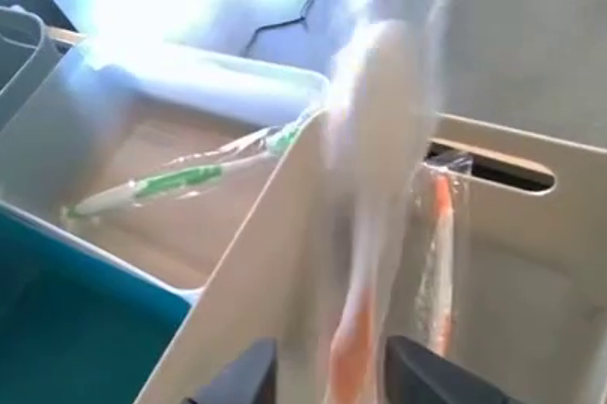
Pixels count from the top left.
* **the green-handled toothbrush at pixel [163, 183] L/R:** left
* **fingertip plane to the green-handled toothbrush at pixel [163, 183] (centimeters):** 19.5
